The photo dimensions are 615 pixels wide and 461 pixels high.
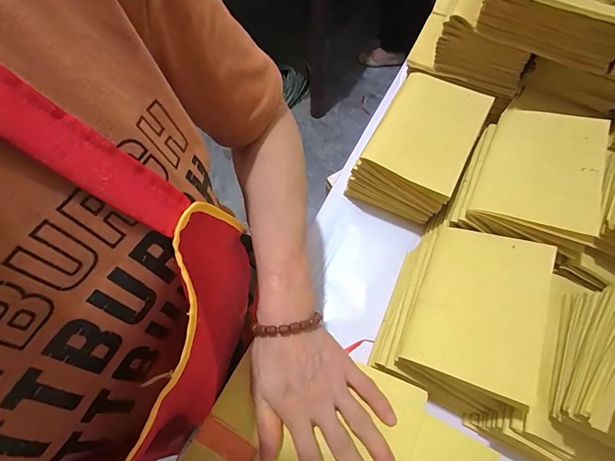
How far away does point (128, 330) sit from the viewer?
7.13 inches

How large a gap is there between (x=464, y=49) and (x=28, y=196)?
20.61 inches

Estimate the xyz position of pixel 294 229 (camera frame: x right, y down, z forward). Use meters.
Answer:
(-0.012, -0.001, 0.302)

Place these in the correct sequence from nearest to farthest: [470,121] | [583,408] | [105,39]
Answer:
[105,39] → [583,408] → [470,121]

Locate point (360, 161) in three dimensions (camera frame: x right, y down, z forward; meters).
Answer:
(0.065, -0.084, 0.415)

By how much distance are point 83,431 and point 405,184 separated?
362mm

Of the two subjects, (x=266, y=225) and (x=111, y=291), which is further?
(x=266, y=225)

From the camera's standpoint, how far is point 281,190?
30.5 cm

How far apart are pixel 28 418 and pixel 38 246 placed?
78 mm

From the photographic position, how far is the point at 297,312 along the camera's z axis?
0.293 m

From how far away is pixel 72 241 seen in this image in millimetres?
153

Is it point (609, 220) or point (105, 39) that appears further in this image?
point (609, 220)

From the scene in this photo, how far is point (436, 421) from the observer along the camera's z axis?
29.2cm

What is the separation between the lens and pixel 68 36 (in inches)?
5.64

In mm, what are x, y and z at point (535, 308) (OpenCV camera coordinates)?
(214, 73, 319)

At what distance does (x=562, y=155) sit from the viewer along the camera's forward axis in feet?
1.404

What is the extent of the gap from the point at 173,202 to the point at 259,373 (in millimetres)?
168

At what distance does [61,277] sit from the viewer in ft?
0.499

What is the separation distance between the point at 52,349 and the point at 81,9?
0.495 ft

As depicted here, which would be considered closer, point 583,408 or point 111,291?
point 111,291

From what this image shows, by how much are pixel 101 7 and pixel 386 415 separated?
1.074 ft

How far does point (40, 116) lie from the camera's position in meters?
0.132

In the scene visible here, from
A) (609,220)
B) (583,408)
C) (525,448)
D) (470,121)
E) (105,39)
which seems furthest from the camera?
(470,121)
